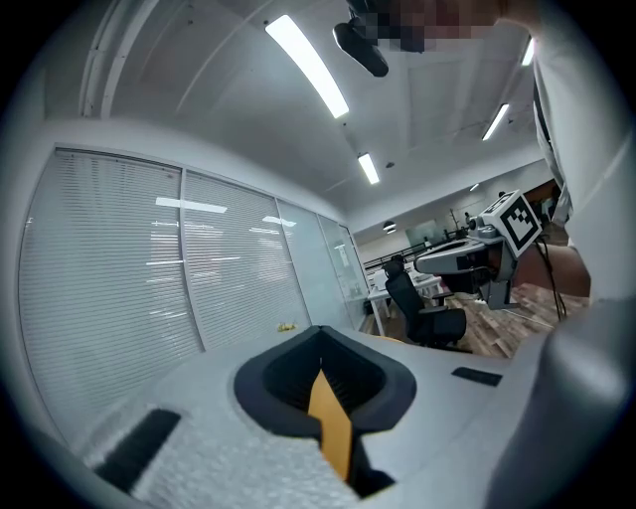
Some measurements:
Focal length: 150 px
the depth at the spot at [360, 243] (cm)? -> about 525.2 cm
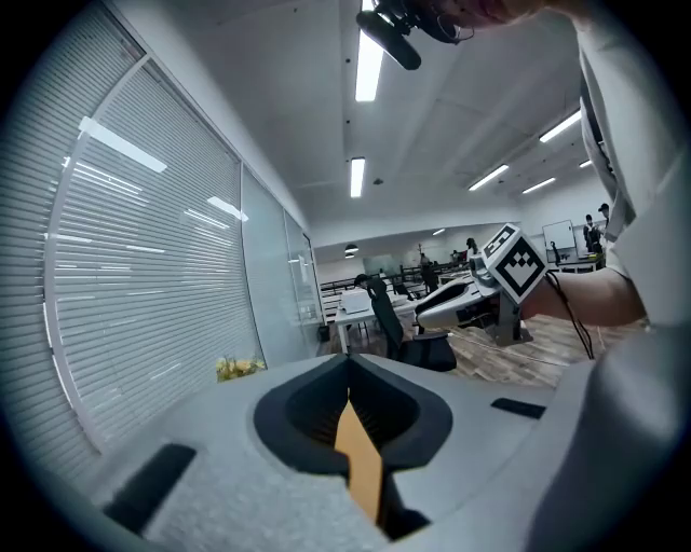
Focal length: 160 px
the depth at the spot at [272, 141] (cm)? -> about 189.8 cm
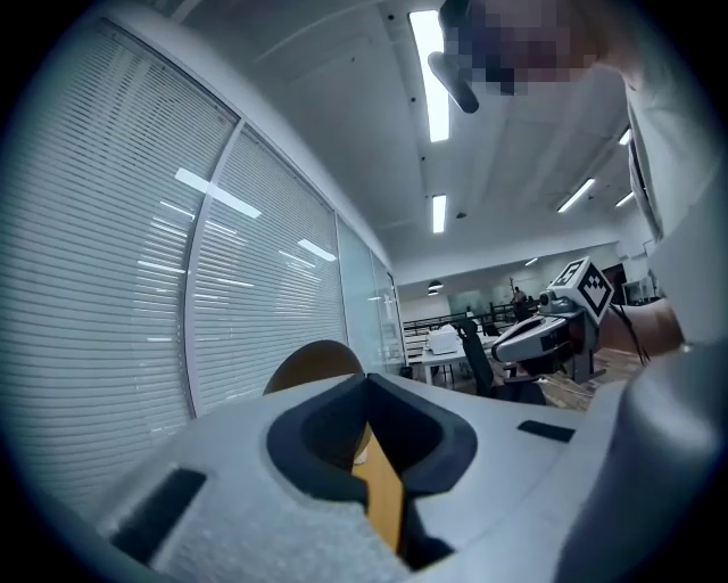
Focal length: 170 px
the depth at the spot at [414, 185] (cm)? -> about 274.4 cm
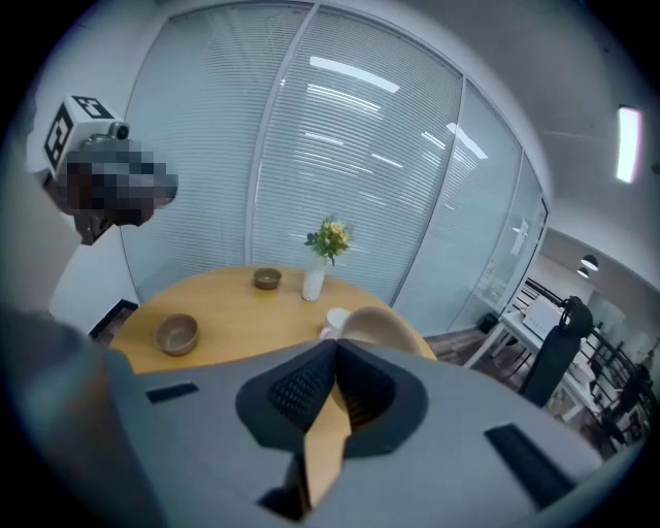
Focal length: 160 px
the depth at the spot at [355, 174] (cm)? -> about 76.4 cm
